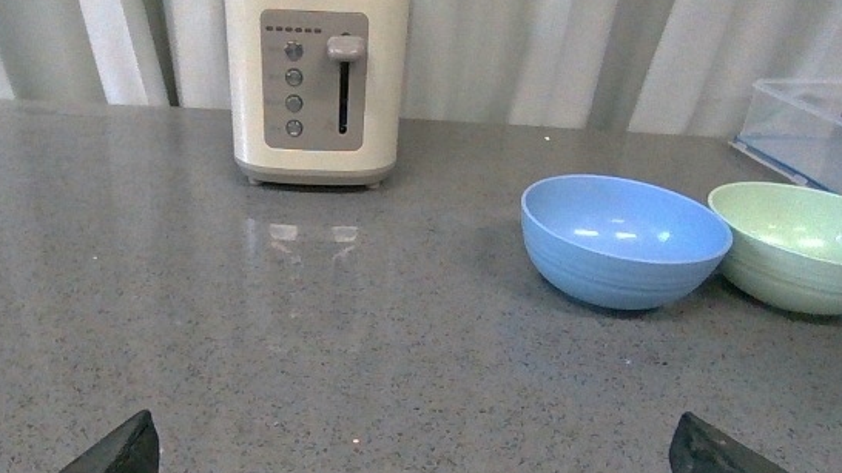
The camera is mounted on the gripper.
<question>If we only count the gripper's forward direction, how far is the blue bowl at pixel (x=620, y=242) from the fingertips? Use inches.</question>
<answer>About 13.3in.</answer>
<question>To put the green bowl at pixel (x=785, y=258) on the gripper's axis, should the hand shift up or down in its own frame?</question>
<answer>Move down.</answer>
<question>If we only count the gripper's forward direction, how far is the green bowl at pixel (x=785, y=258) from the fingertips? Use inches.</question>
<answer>About 10.4in.</answer>
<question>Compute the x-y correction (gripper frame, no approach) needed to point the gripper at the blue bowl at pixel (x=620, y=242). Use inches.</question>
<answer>The gripper should go 7.5in right and 4.6in down.</answer>
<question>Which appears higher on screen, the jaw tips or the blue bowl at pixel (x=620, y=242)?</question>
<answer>In the camera image, the blue bowl at pixel (x=620, y=242) appears higher than the jaw tips.</answer>
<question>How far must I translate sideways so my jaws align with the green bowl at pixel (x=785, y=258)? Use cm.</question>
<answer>Estimate: 26.1cm right.</answer>
